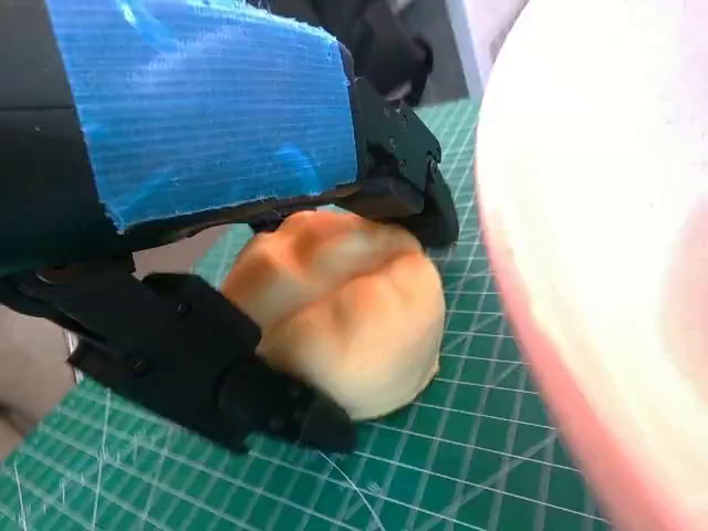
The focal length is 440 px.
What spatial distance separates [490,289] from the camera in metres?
0.159

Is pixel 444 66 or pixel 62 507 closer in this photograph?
pixel 62 507

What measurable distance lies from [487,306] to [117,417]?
16.1cm

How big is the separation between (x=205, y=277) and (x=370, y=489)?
172mm

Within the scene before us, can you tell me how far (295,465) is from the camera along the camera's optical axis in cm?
13.4

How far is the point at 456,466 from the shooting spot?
0.375 feet

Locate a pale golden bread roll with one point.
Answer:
(343, 310)

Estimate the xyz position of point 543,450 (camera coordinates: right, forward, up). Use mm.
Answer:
(48, 108, -46)

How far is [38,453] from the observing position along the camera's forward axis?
18.7cm

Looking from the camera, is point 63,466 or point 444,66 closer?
point 63,466

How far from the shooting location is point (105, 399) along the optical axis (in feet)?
0.653

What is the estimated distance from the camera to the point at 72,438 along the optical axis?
186mm

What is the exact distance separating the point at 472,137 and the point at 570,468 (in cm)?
20.3

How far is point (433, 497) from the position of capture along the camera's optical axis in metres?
0.111

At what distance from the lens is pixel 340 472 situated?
0.126 m

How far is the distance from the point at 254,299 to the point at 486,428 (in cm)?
7.3

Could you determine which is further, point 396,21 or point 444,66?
point 444,66

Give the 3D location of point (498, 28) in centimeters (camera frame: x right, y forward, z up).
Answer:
(50.2, 148.3, 82.8)
